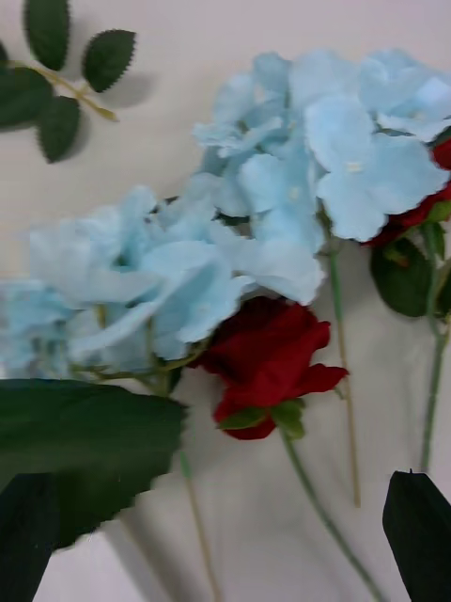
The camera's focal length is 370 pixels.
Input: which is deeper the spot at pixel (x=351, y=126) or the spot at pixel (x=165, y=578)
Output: The spot at pixel (x=165, y=578)
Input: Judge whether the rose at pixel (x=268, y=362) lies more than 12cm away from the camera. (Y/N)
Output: Y
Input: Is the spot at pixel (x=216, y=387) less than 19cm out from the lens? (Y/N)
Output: N
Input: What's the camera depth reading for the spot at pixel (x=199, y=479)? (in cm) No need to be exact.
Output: 24cm
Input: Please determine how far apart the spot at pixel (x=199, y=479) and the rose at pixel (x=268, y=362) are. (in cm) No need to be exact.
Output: 10cm
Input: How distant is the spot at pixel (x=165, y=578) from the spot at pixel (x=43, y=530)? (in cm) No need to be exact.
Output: 19cm
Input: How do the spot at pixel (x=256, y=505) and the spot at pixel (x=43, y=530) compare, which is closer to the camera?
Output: The spot at pixel (x=43, y=530)
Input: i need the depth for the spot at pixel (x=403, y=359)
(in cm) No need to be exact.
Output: 28cm
